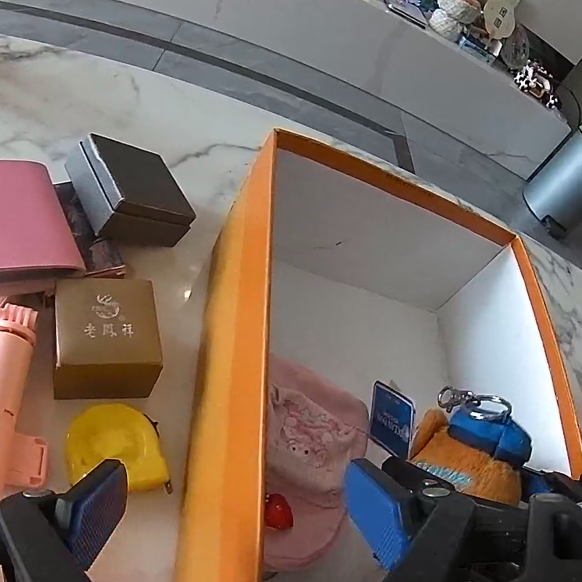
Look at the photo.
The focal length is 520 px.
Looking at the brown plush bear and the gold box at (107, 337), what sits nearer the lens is the brown plush bear.
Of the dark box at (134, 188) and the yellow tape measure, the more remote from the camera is the dark box.
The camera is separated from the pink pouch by 28.2 centimeters.
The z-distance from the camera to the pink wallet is 27.3 centimeters.
